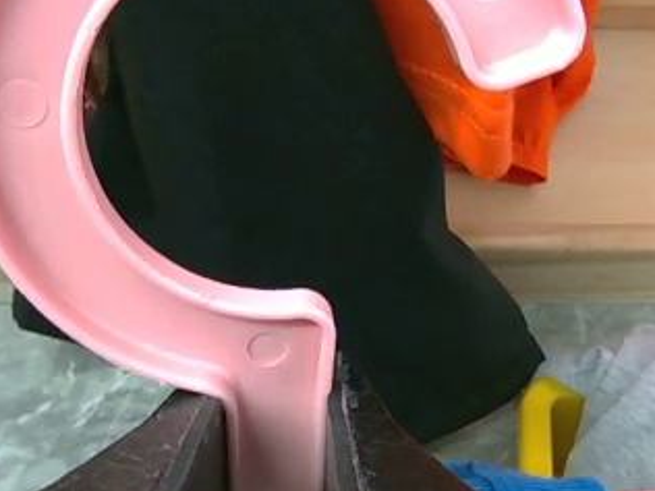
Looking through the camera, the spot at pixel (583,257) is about forty-two centimetres away.
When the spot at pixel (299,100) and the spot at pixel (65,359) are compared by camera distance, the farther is the spot at pixel (65,359).
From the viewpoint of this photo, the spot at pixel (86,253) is eleven centimetres away.
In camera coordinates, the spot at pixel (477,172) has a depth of twenty centimetres.
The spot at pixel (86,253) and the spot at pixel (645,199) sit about forty-three centimetres from each other.
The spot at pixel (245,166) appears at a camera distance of twenty-two centimetres.
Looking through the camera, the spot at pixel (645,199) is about forty-eight centimetres away.
